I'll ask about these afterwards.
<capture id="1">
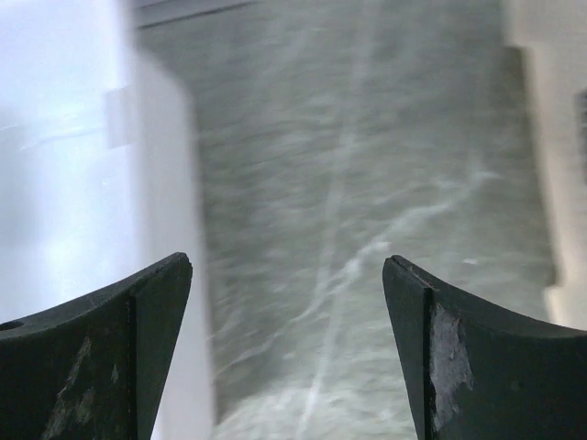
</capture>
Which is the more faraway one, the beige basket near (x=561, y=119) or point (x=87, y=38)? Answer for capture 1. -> point (x=87, y=38)
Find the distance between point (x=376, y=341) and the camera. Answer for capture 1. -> about 33.6 centimeters
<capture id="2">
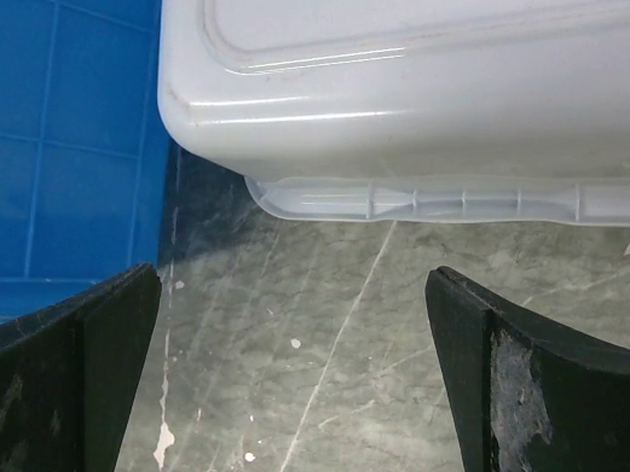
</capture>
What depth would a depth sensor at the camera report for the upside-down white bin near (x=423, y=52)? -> about 16.3 centimeters
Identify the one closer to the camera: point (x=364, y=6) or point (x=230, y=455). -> point (x=364, y=6)
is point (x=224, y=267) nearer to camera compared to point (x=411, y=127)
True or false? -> false
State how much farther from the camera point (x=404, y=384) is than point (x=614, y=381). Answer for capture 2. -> about 24.8 centimeters
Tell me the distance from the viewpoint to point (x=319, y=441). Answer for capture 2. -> about 33.4 centimeters
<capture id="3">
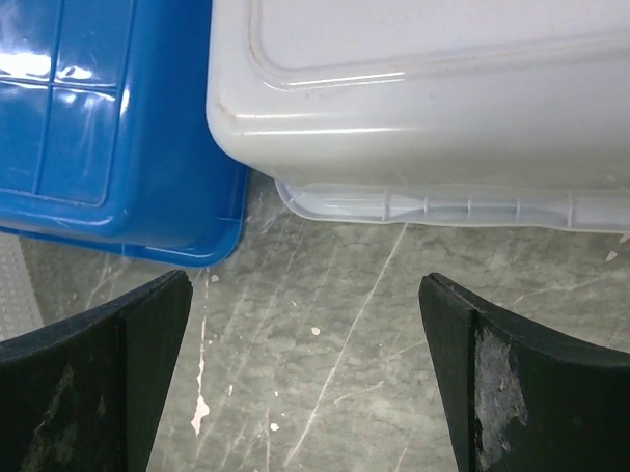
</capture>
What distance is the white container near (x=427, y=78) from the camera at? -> about 16.2 centimeters
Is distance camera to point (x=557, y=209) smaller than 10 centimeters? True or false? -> false
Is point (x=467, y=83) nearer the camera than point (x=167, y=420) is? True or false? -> true
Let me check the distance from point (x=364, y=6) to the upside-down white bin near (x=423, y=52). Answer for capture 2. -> about 3.0 centimeters
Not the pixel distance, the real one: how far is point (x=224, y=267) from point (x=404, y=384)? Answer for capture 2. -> about 15.9 centimeters
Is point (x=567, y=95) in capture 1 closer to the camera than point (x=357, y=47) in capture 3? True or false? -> false
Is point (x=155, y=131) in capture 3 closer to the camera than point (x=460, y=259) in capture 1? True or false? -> true
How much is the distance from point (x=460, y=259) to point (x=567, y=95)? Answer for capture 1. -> about 16.4 centimeters
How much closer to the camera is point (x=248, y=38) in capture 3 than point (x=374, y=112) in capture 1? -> 13.9 centimeters
